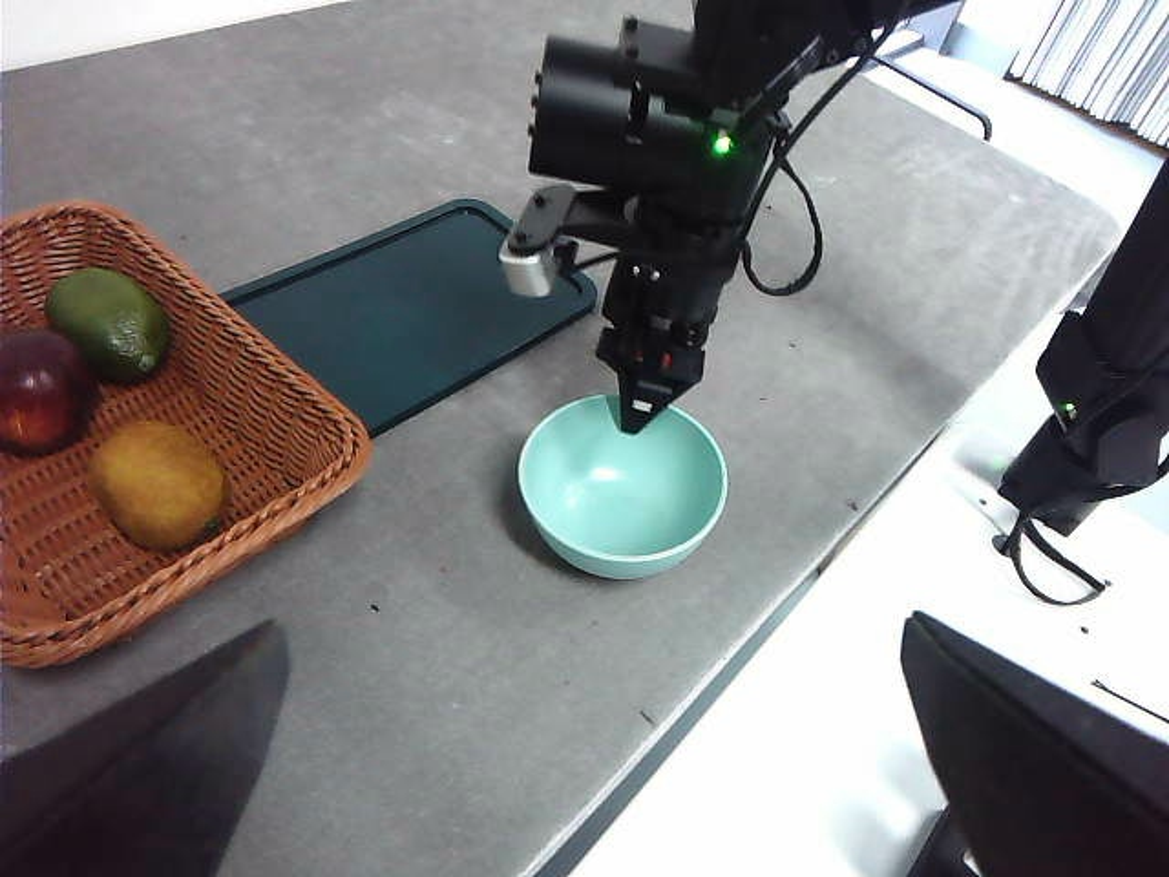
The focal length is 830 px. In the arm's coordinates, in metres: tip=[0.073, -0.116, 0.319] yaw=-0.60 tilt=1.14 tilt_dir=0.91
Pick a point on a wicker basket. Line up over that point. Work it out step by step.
Wicker basket: pixel (79, 585)
Spot straight below the gripper: below the image
Error right in the image ≈ -0.230 m
Error up in the image ≈ 0.180 m
Image right, in the arm's axes = (cos(yaw), sin(yaw)) = (cos(-0.60), sin(-0.60)) = (0.825, -0.565)
Image up, in the arm's axes = (-sin(yaw), cos(yaw)) = (0.565, 0.825)
Move = error right × image right + error up × image up = -0.230 × (0.825, -0.565) + 0.180 × (0.565, 0.825) = (-0.088, 0.278) m
Target = tip + move = (0.073, -0.116) + (-0.088, 0.278) = (-0.015, 0.162) m
Length of the move = √((-0.088)² + 0.278²) = 0.292 m
Already lined up (within 0.02 m)? 0.292 ≥ 0.02, so no
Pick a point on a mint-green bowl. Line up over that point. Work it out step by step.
Mint-green bowl: pixel (623, 503)
Spot straight below the gripper: below the image
Error right in the image ≈ 0.055 m
Error up in the image ≈ 0.275 m
Image right, in the arm's axes = (cos(yaw), sin(yaw)) = (cos(-0.60), sin(-0.60)) = (0.825, -0.565)
Image up, in the arm's axes = (-sin(yaw), cos(yaw)) = (0.565, 0.825)
Move = error right × image right + error up × image up = 0.055 × (0.825, -0.565) + 0.275 × (0.565, 0.825) = (0.201, 0.196) m
Target = tip + move = (0.073, -0.116) + (0.201, 0.196) = (0.274, 0.080) m
Length of the move = √(0.201² + 0.196²) = 0.281 m
Already lined up (within 0.02 m)? 0.281 ≥ 0.02, so no
